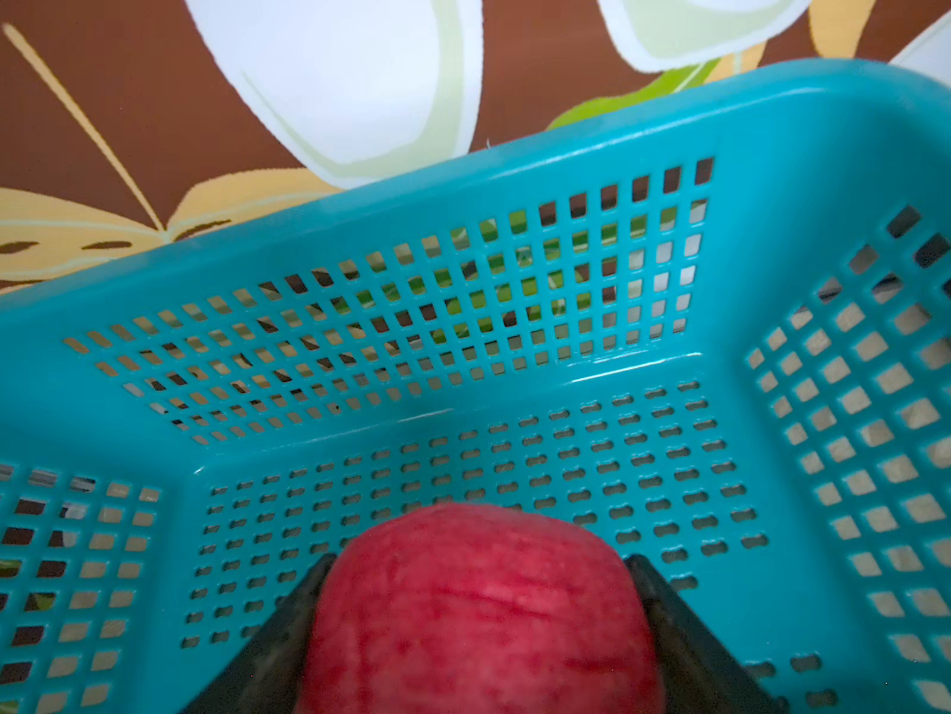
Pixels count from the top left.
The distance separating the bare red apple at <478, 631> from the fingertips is 4 centimeters.
